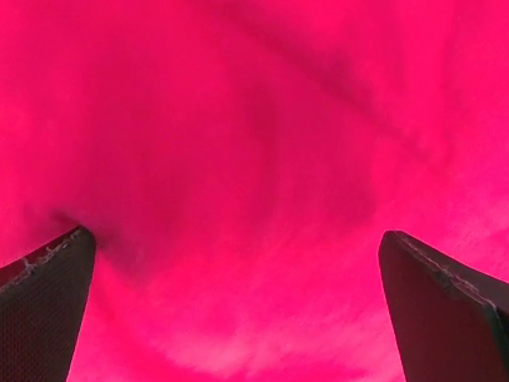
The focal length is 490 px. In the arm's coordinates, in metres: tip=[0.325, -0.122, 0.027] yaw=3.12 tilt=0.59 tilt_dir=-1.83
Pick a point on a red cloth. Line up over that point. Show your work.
Red cloth: pixel (241, 79)
Spot straight below the gripper: (239, 237)
Gap right in the picture ≈ 0.002 m
Gap up in the picture ≈ 0.048 m
Picture right, in the arm's axes = (cos(yaw), sin(yaw)) = (cos(3.12), sin(3.12)) = (-1.000, 0.022)
Picture up, in the arm's axes = (-sin(yaw), cos(yaw)) = (-0.022, -1.000)
Move = gap right × picture right + gap up × picture up = 0.002 × (-1.000, 0.022) + 0.048 × (-0.022, -1.000) = (-0.003, -0.048) m
Goal = tip + move = (0.325, -0.122) + (-0.003, -0.048) = (0.322, -0.170) m
Length of the move = √((-0.003)² + (-0.048)²) = 0.048 m
Already lined up (within 0.02 m)? 0.048 ≥ 0.02, so no
